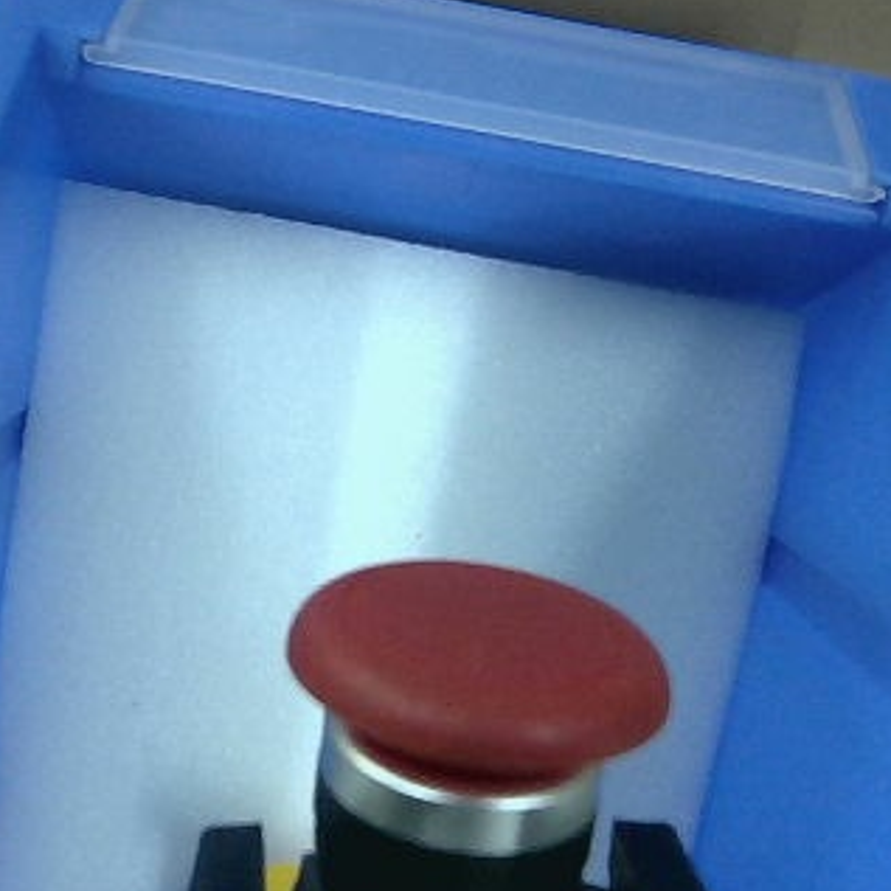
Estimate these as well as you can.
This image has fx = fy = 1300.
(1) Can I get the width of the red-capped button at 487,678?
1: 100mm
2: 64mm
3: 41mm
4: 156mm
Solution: 3
